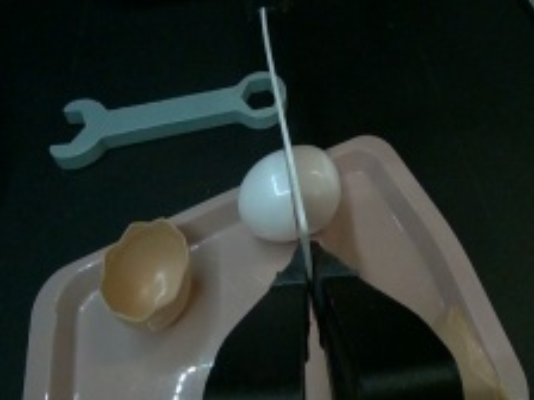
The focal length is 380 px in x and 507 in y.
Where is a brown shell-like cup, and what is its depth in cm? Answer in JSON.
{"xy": [148, 272], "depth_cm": 19.5}
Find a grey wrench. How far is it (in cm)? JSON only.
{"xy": [168, 117], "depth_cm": 24.1}
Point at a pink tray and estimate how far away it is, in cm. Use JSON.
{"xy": [418, 248], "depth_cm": 20.8}
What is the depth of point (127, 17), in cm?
30.2
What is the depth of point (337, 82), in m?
0.27
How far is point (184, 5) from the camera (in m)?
0.31
